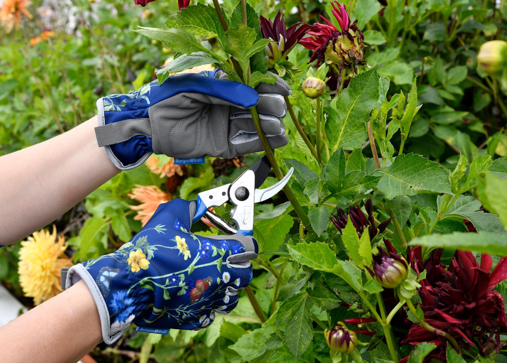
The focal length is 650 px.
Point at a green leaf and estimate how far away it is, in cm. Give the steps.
Pixel: (352, 112)
Edge pixels: (334, 152), (373, 68)
Apparent size = √((373 - 334)² + (152 - 68)²) = 93 px
Actual size ≈ 9.4 cm
Distance from the camera = focal length × actual size / apparent size = 650 × 9.4 / 93 = 65.7 cm
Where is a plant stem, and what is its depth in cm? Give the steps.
Pixel: (279, 172)
Edge pixels: (250, 109), (311, 232)
Apparent size = √((311 - 250)² + (232 - 109)²) = 137 px
Actual size ≈ 14.2 cm
Distance from the camera = focal length × actual size / apparent size = 650 × 14.2 / 137 = 67.4 cm
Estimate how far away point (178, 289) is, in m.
0.680
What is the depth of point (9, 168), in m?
0.793
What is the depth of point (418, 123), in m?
0.969
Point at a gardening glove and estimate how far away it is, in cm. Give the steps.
Pixel: (189, 118)
Edge pixels: (95, 129), (285, 108)
Apparent size = √((285 - 95)² + (129 - 108)²) = 191 px
Actual size ≈ 22.2 cm
Distance from the camera = focal length × actual size / apparent size = 650 × 22.2 / 191 = 75.5 cm
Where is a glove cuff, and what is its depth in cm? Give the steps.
Pixel: (113, 142)
Edge pixels: (96, 99), (140, 164)
Apparent size = √((140 - 96)² + (164 - 99)²) = 78 px
Actual size ≈ 9.2 cm
Distance from the camera = focal length × actual size / apparent size = 650 × 9.2 / 78 = 76.7 cm
